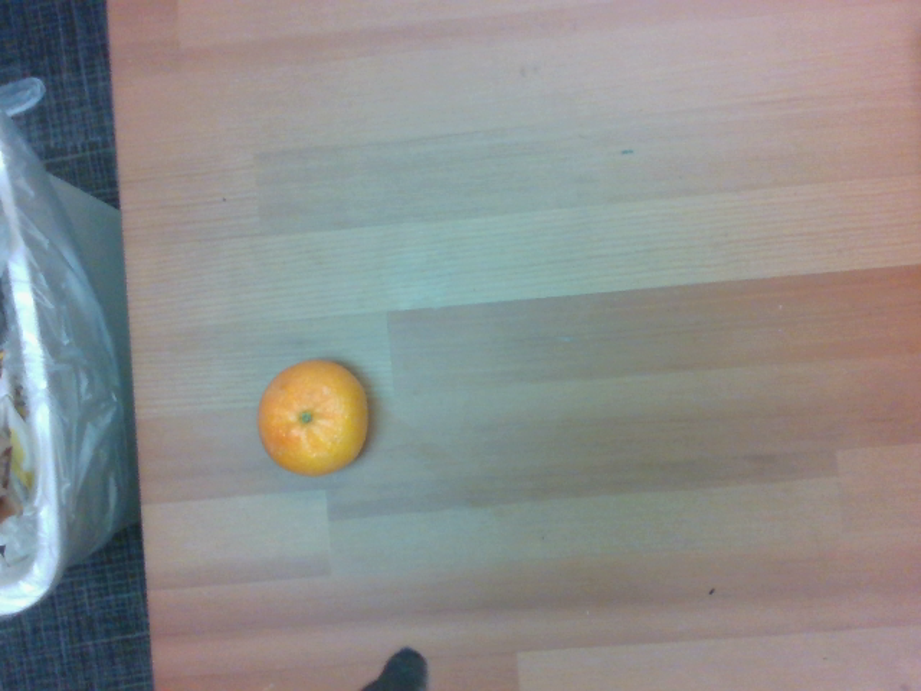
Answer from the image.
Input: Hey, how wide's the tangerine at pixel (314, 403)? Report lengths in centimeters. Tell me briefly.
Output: Approximately 5.1 cm.
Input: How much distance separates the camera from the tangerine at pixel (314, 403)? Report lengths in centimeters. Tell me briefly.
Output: The camera is 40.7 cm from the tangerine at pixel (314, 403).
